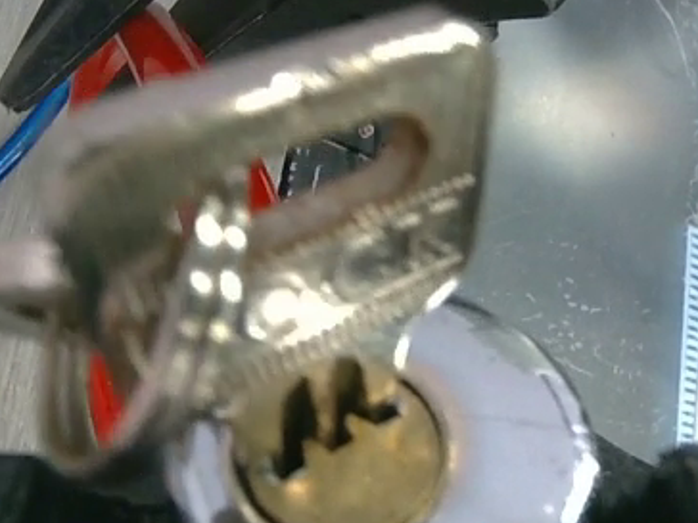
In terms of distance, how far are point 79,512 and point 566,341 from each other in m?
0.64

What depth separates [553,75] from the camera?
2.233 feet

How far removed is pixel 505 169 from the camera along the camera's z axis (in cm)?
63.0

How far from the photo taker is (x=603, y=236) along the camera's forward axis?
2.285 feet

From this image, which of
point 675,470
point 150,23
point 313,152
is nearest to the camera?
point 675,470

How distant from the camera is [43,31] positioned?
0.15 meters

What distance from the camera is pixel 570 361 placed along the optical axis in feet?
2.13

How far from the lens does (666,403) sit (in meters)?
0.72

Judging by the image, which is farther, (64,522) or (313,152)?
(313,152)

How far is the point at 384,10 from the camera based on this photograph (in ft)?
0.45

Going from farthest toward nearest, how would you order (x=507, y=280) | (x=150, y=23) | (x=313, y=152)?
(x=507, y=280)
(x=313, y=152)
(x=150, y=23)

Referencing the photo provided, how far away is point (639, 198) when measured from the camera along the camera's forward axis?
0.74 metres

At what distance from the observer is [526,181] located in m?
0.64

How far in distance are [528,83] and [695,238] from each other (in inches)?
10.96

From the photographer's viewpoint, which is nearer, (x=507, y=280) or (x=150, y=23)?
(x=150, y=23)

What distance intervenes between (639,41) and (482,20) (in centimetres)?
72.4

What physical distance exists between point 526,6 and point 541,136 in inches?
22.27

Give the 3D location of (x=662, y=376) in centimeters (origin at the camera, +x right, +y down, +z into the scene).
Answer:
(30.9, 11.3, 72.5)

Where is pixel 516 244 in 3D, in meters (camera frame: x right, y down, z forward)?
(0.142, -0.015, 0.629)

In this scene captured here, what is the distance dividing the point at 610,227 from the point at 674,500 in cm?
70.7

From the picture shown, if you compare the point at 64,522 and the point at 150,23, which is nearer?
the point at 64,522

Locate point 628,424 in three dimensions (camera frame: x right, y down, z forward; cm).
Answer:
(25.9, 15.1, 68.6)
